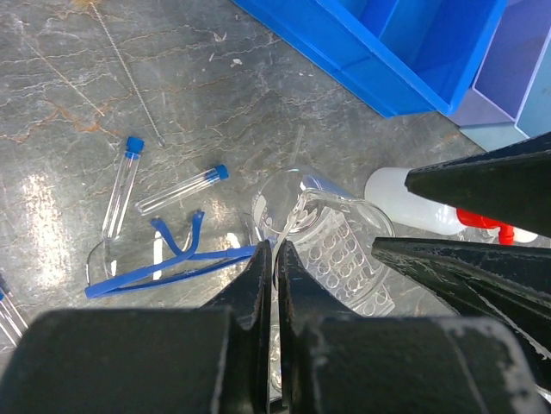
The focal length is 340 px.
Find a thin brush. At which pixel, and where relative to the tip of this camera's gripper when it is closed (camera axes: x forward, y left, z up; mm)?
(130,73), offset (122, 120, 127)

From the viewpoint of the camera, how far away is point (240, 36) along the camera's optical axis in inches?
11.85

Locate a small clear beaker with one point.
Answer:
(320, 214)

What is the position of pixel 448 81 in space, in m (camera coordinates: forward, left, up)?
(0.315, -0.158, 0.119)

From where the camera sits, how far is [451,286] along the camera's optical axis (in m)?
0.131

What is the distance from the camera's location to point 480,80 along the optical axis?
407 millimetres

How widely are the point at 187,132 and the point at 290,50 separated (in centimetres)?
12.7

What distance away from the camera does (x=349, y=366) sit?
3.1cm

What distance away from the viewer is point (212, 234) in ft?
1.039

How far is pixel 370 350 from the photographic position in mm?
32

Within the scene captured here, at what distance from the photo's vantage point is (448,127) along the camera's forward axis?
1.356ft

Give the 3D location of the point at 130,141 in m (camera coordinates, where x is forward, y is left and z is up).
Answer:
(0.271, 0.121, 0.053)

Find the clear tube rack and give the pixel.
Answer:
(355, 268)

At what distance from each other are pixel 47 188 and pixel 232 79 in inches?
6.92

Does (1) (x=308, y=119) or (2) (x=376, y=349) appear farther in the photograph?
(1) (x=308, y=119)

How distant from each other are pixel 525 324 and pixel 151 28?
0.309 m

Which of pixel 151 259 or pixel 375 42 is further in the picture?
pixel 151 259

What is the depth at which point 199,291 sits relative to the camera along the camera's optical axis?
1.049 feet

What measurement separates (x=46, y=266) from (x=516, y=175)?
31.6 cm

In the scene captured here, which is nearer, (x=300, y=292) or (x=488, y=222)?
(x=300, y=292)
